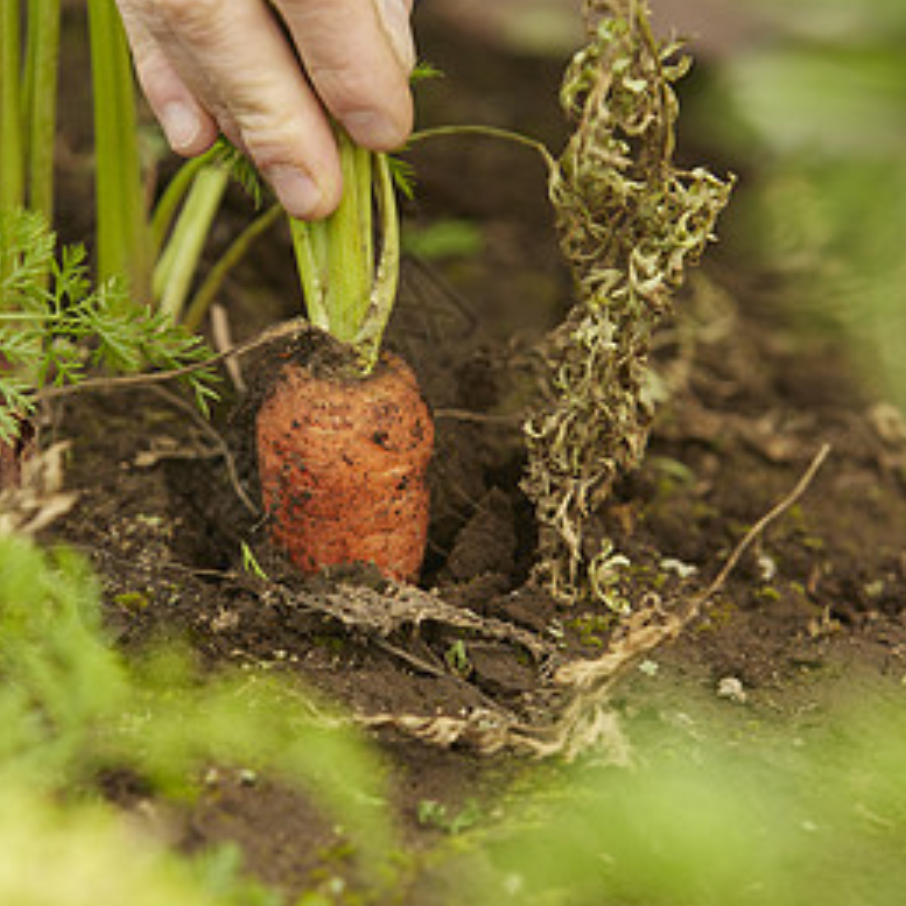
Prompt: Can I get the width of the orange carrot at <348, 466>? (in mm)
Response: 35 mm or so.

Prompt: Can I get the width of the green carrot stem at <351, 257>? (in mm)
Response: 20 mm or so.

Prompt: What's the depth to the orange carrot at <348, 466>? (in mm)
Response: Looks like 461 mm.

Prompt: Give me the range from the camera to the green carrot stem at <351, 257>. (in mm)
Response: Its depth is about 461 mm.

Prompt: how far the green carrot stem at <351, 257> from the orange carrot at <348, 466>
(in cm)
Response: Straight line: 4.3 cm.

